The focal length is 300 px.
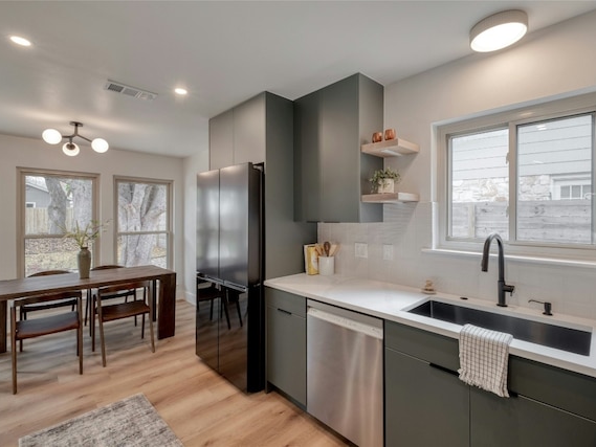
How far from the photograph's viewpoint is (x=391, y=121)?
2.28m

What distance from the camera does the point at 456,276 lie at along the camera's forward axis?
1922 millimetres

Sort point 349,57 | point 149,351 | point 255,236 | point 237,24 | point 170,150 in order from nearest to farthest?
point 237,24 < point 349,57 < point 255,236 < point 149,351 < point 170,150

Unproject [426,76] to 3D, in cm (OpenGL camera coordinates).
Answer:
(91, 103, -207)

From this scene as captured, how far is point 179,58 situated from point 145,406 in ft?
8.23

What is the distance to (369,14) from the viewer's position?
151 cm

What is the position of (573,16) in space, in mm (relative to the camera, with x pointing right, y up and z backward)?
(1412, 1062, -1473)

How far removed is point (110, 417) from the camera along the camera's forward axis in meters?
2.18

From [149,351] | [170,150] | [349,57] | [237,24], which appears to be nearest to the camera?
[237,24]

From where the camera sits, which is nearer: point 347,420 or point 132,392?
point 347,420

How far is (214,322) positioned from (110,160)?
3234mm

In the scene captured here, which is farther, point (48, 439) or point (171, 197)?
point (171, 197)

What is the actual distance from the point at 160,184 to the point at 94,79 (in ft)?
9.68

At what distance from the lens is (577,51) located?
1.48m

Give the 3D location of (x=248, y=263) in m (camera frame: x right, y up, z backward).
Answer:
(-0.38, -0.31, -2.33)

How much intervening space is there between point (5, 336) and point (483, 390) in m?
4.39

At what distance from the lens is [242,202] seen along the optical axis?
2362 millimetres

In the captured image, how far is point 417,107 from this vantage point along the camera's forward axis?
213 cm

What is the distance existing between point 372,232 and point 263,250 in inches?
35.2

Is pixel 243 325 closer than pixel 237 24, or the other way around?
pixel 237 24

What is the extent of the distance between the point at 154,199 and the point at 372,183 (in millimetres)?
4067

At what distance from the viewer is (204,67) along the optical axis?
2.08m

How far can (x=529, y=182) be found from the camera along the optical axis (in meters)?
1.74
